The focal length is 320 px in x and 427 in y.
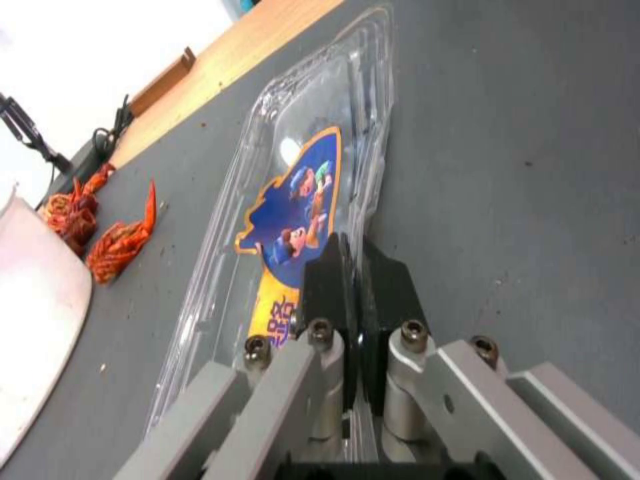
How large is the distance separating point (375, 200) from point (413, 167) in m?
0.025

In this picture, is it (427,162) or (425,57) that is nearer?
(427,162)

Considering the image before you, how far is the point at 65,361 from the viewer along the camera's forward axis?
27.0 cm

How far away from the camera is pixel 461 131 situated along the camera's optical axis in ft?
0.541

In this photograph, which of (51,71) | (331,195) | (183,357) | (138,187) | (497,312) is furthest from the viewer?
(51,71)

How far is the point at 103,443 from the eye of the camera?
19.8 cm

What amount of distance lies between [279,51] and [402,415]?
0.352 m

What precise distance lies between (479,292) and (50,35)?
823mm

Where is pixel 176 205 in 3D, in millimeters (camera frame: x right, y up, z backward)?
(-140, 26, -314)

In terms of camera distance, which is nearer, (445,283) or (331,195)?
(445,283)

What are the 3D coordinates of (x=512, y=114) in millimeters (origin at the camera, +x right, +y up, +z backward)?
(91, 45, -153)

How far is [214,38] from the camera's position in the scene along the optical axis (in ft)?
2.126

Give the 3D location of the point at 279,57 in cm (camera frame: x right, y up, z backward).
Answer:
(-4.6, 15.5, -36.2)

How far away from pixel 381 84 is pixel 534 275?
139 millimetres

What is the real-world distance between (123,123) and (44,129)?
0.280 metres

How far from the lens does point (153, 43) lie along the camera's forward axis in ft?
1.883

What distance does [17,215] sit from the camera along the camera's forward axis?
0.264 m

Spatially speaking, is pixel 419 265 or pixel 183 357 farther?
pixel 183 357

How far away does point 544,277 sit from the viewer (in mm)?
112

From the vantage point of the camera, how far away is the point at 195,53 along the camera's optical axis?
2.007ft

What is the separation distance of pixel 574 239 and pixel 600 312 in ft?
0.072

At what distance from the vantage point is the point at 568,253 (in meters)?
0.111

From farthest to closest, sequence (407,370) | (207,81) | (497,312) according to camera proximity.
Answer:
(207,81) > (497,312) > (407,370)
